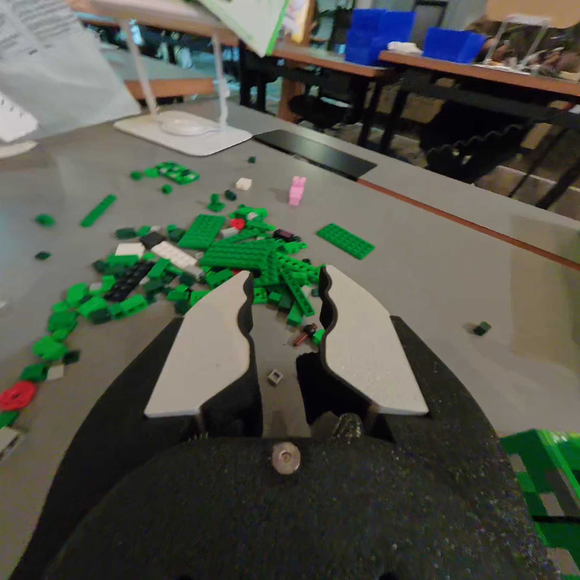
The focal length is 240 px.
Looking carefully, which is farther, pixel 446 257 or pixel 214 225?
pixel 446 257

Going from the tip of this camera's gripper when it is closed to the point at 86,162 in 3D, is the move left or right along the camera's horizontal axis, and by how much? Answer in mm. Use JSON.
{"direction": "left", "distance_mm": 299}

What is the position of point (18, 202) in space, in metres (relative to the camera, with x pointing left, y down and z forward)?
(0.309, -0.100, 0.277)

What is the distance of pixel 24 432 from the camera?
0.449ft

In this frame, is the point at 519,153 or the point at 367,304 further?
the point at 519,153

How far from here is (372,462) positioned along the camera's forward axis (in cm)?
4.9

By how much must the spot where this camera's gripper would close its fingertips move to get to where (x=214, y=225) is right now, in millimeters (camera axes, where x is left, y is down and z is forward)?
(84, -63, 131)

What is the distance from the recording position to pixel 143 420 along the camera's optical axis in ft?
0.197

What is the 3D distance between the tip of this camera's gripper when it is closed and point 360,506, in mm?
112

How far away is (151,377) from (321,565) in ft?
0.191

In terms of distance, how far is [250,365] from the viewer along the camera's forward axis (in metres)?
0.074

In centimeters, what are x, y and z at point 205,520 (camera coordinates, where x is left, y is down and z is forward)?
(1.4, 4.0, 4.2)

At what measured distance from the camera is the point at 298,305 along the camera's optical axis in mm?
211

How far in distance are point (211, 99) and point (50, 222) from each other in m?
0.627

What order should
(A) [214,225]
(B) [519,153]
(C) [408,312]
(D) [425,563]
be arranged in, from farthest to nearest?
1. (B) [519,153]
2. (A) [214,225]
3. (C) [408,312]
4. (D) [425,563]

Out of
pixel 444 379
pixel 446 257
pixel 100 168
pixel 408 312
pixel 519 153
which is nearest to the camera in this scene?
pixel 444 379

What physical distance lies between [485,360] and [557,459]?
10.0 cm

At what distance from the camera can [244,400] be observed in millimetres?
73

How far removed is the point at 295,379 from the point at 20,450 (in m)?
0.158

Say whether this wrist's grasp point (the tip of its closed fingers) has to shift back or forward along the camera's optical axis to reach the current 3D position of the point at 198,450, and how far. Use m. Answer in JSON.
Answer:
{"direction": "back", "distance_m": 0.093}

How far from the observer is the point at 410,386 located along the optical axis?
0.223ft

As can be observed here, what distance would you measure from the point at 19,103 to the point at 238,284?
0.285 meters

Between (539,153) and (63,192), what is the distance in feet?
14.523

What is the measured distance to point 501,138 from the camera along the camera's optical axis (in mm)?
1343

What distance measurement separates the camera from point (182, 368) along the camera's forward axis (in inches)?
2.88

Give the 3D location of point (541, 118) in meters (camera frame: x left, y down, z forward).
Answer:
(-1.100, -0.751, 1.064)

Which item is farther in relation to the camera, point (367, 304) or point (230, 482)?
point (367, 304)
